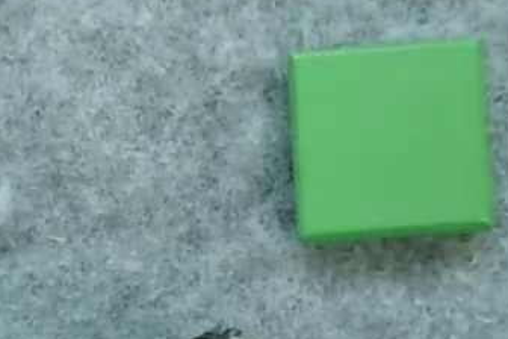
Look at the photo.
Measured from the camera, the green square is 12.2 centimeters away.
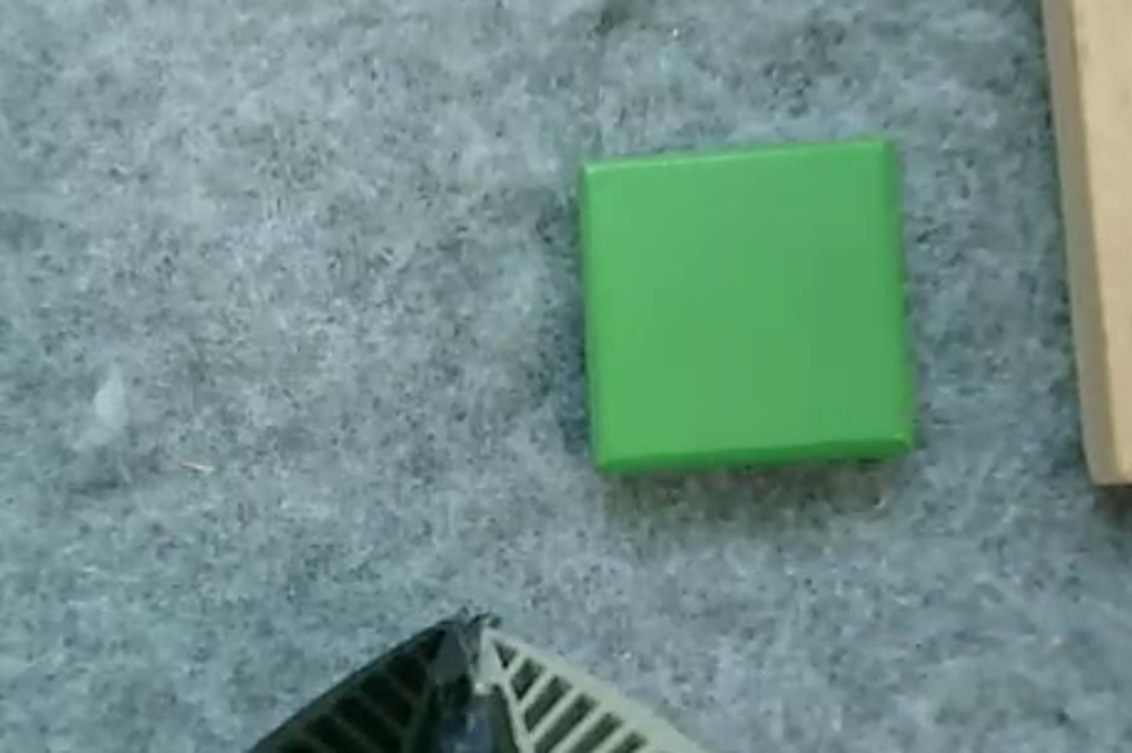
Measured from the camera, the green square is 12.2 centimeters away.
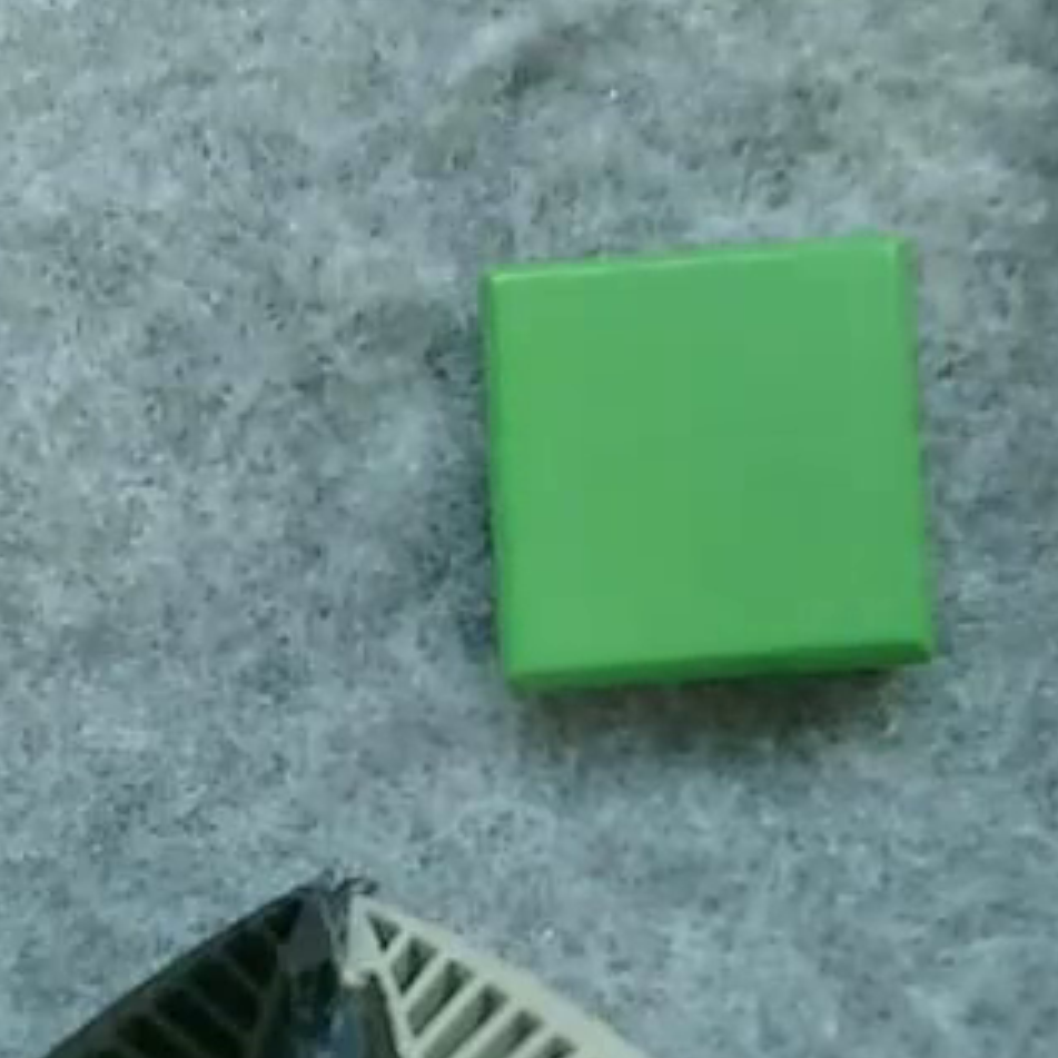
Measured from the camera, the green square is 12.2 centimeters away.
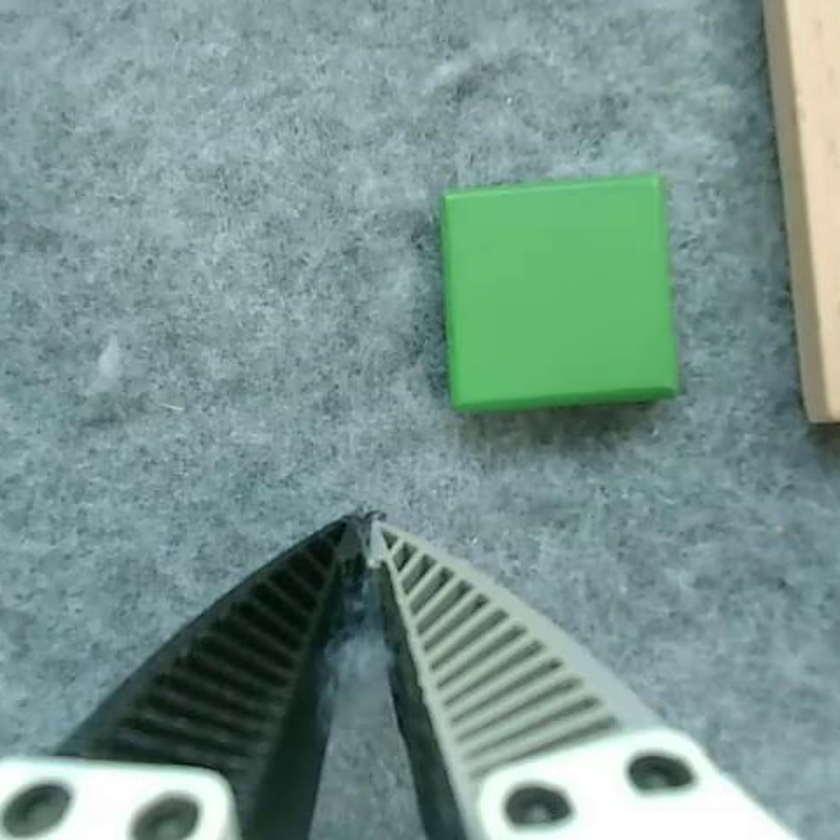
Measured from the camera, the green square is 12.2 centimeters away.
